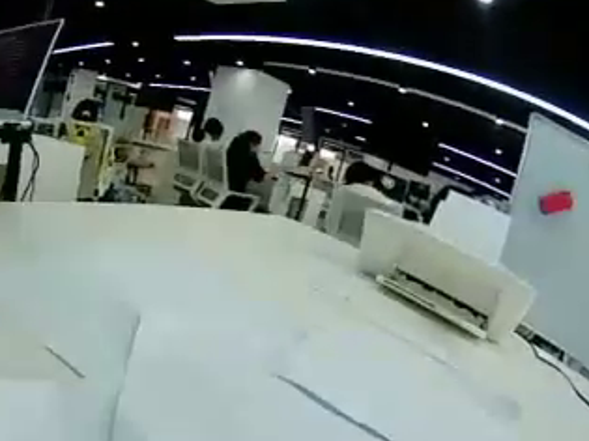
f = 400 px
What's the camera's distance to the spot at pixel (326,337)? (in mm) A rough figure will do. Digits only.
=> 451
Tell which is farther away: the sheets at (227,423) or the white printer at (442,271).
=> white printer
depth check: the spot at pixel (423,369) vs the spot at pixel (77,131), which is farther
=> spot at pixel (77,131)
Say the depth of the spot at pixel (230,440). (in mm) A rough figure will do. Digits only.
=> 223
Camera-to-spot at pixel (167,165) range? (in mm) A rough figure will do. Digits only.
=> 4358
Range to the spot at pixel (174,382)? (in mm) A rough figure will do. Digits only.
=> 262
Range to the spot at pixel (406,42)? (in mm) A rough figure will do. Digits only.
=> 3943
